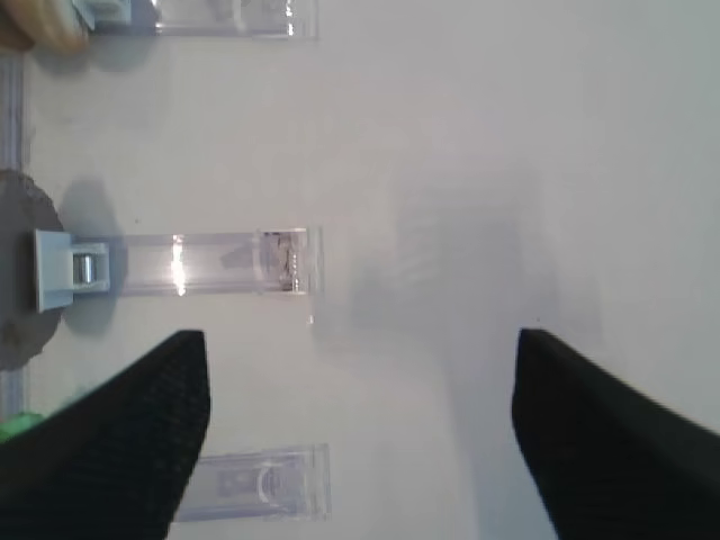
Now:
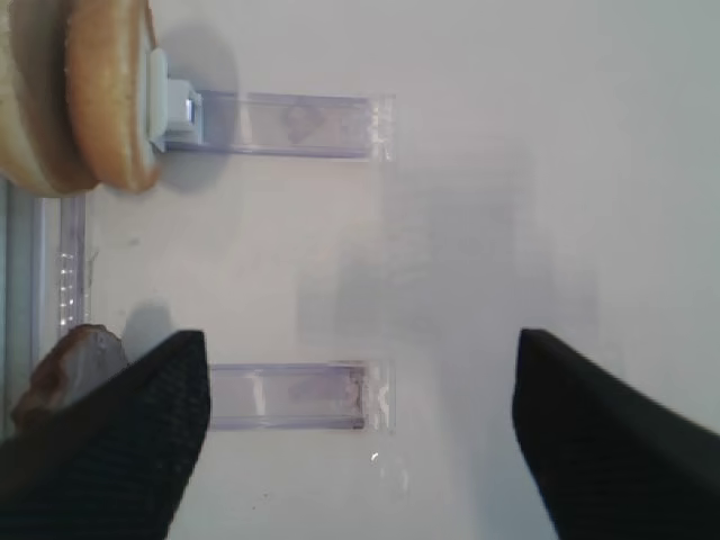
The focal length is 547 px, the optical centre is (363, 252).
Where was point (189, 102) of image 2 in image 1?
out of view
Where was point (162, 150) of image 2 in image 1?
[91, 26]
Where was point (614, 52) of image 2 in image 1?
out of view
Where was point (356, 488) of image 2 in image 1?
[288, 350]
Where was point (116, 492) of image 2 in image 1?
on the gripper
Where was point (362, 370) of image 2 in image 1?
[290, 236]
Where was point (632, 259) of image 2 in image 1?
[548, 127]
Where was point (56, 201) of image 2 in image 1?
out of view
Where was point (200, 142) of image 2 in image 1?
[129, 20]
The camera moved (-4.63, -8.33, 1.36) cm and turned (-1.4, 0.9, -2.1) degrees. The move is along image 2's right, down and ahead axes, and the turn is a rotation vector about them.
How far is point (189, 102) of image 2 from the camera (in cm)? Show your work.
Same point in image 1: out of view, so can't triangulate
Depth ≈ 26.6 cm
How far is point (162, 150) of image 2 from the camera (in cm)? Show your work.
Same point in image 1: (91, 26)
Lens distortion: small
Without the rotation = (91, 26) rotated by (1.4, -0.9, 2.1) degrees = (86, -2)
Parallax in y = -2 - 150 = -152 px
Pixels from centre = -2 - 252 = -254 px
Depth = (focal length · move down - pixels from centre · move ahead) / parallax = (547 · (-8.33) - (-254) · 1.36) / (-152) = (-4556.51 - (-345.44)) / (-152) = -4211.07 / (-152) = 27.7 cm
